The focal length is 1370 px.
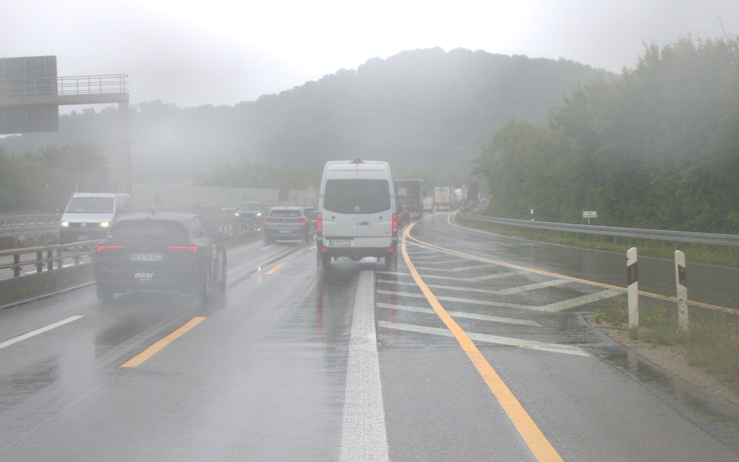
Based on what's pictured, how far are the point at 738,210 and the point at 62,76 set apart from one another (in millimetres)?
43557

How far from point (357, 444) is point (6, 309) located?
12329mm

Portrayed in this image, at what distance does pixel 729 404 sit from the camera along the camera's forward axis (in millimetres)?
11055

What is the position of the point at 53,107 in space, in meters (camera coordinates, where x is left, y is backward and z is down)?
(17.78, -77.09, -6.91)

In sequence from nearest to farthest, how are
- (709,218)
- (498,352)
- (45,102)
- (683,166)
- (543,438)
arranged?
(543,438)
(498,352)
(709,218)
(683,166)
(45,102)

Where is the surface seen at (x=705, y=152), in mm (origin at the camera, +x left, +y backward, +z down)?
(-12543, -51285, -2903)

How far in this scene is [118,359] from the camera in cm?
2076

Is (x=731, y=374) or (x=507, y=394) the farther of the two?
(x=731, y=374)

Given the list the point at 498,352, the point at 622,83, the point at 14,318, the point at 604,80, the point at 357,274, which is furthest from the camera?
the point at 604,80

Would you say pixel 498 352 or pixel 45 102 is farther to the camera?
pixel 45 102

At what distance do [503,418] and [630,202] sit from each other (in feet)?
176

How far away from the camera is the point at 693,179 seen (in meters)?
52.0

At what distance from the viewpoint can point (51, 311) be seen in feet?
67.0

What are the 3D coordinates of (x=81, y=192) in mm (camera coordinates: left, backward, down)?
(5181, -24672, -690)

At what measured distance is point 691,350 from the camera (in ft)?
50.6

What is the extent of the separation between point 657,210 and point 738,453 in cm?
4947

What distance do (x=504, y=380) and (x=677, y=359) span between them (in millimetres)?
2724

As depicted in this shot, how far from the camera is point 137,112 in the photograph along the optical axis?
75902 millimetres

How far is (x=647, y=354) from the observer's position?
1457 cm

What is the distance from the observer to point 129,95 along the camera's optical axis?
7588 centimetres

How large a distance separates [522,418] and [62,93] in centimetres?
6934

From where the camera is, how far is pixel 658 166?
2224 inches
